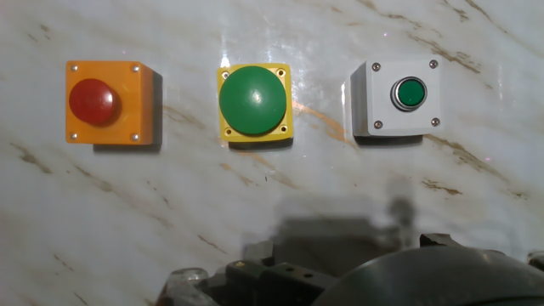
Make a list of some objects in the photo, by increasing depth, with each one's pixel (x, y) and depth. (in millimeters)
1. yellow green push button: [252, 99]; 342 mm
2. yellow green push button: [409, 93]; 345 mm

